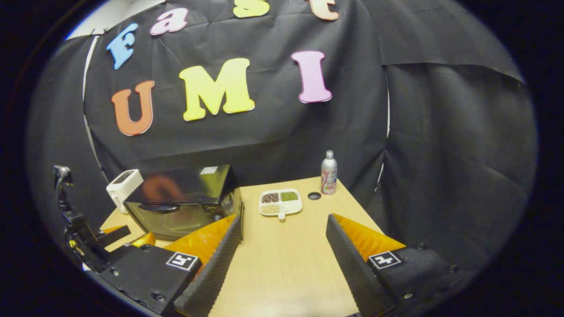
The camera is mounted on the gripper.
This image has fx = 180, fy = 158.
As the crow flies, the surface at (243, 183) to the surface at (404, 208) is 0.815 metres.
Between the surface at (260, 142) and the surface at (210, 178), the one lying at greater depth is the surface at (260, 142).
The range from the camera to the surface at (228, 57) is 0.596 metres.
From the lens, the surface at (339, 35) is about 0.570 metres away.
In this photo, of the surface at (243, 183) and the surface at (212, 122), the more distant one is the surface at (243, 183).
The estimated depth of the surface at (404, 208) from the camera is 0.652 metres.
